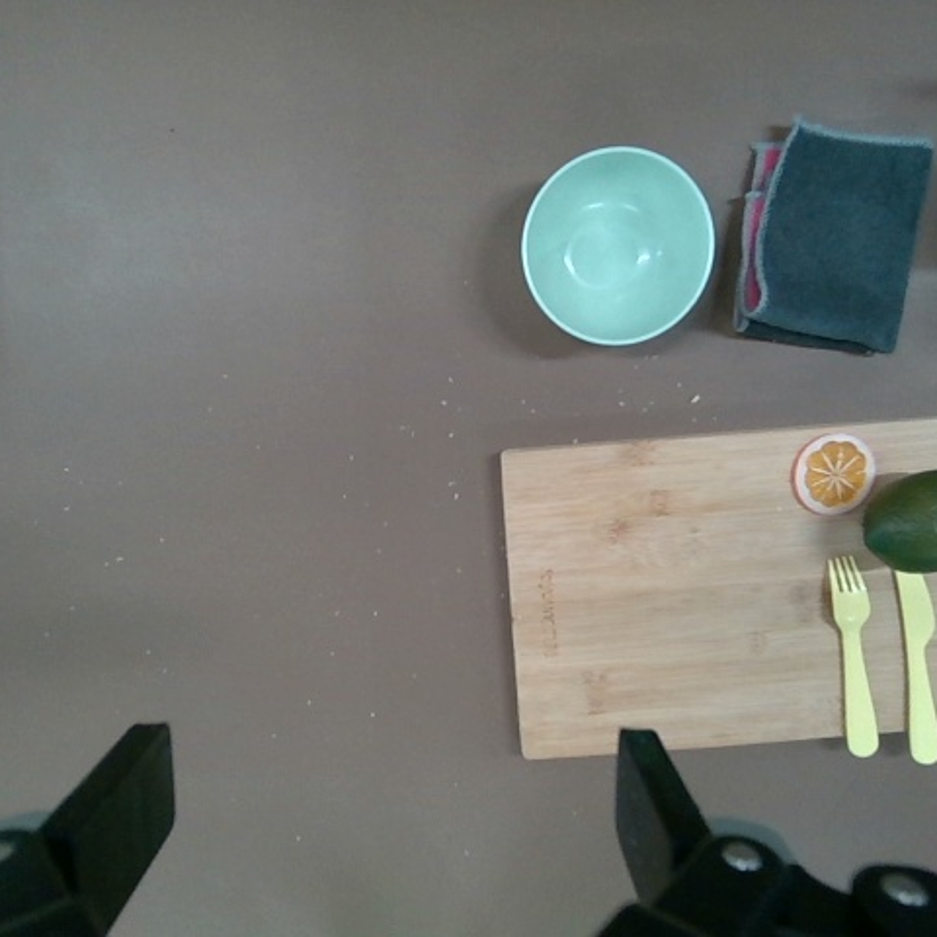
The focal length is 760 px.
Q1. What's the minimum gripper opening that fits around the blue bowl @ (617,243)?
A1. 11.9 cm

